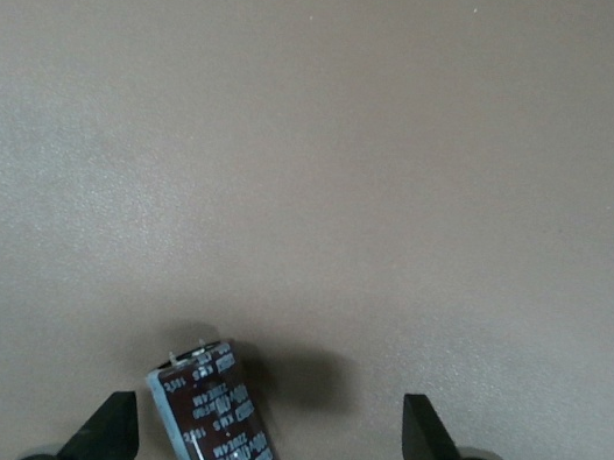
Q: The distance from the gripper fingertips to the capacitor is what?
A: roughly 3.3 cm
